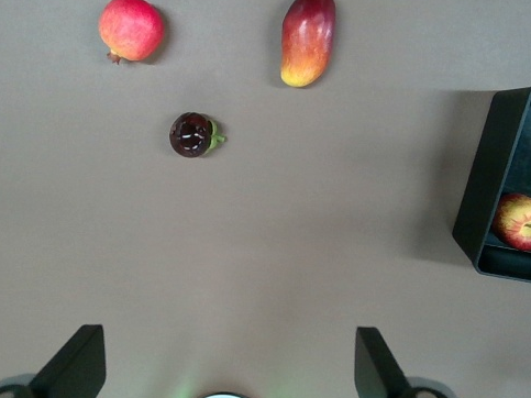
**How do I get my jaws over to the long red fruit at column 310, row 19? Need all three directions.**
Looks like 7.6 centimetres right, 23.6 centimetres up and 37.5 centimetres forward.

